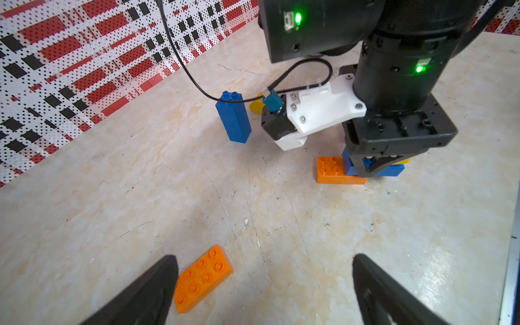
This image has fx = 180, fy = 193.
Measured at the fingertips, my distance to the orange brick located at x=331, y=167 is 7.4 in.
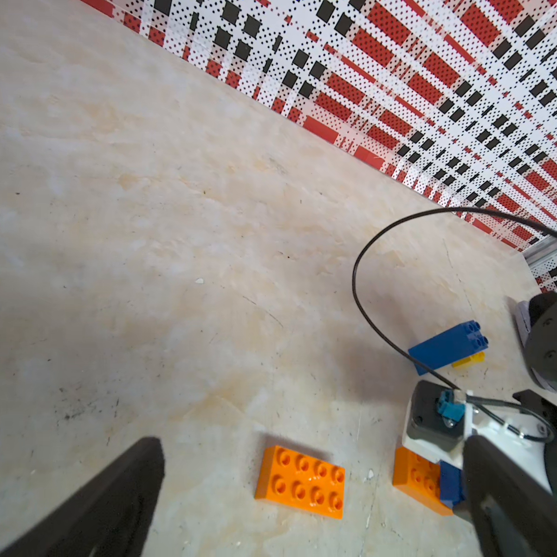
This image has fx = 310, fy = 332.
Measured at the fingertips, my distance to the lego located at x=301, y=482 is 6.1 in.
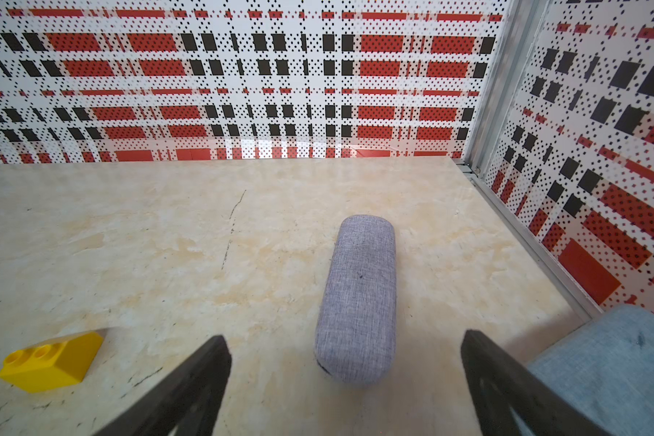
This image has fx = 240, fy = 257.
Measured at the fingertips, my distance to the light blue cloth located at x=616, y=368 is 7.6 in.
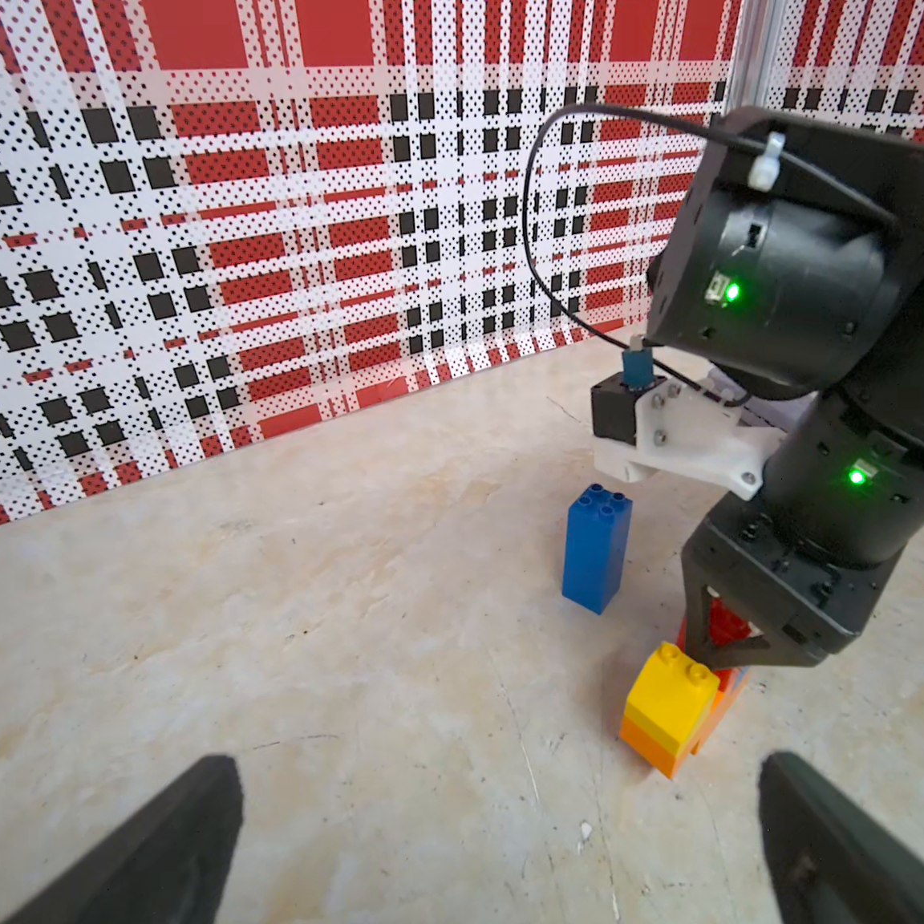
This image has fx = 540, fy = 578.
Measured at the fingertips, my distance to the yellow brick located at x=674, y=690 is 7.9 in.
